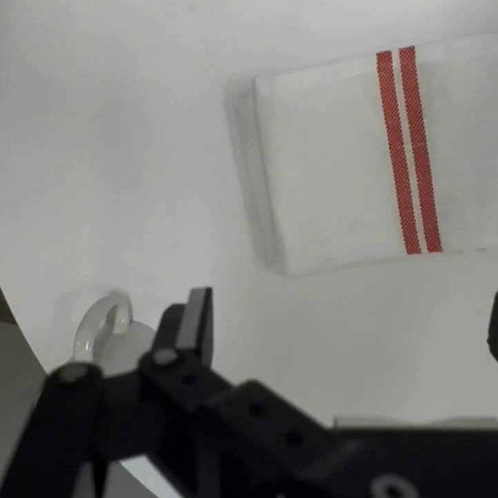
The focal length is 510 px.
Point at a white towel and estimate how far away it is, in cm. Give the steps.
Location: (393, 149)
Edges: (380, 52), (409, 254)
Size in pixels = sqrt((409 - 380)^2 + (254 - 52)^2) = 204 px
Real size ≈ 14.4 cm
Depth = focal length * real size / size in pixels = 510 * 14.4 / 204 = 36.0 cm
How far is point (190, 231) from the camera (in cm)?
43.0
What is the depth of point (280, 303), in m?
0.434
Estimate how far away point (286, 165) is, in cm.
37.6
